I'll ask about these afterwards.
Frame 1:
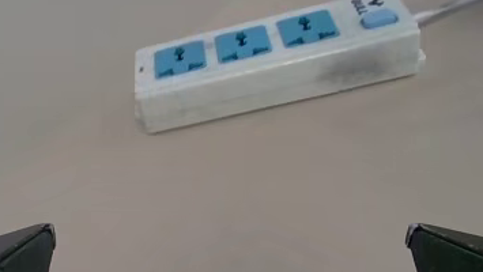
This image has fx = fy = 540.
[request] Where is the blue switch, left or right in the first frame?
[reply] right
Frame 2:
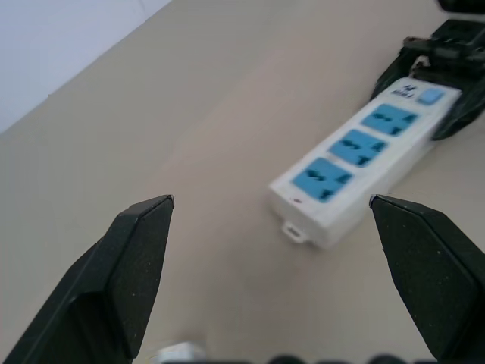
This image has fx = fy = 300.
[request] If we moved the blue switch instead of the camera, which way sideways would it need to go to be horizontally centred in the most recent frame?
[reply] left
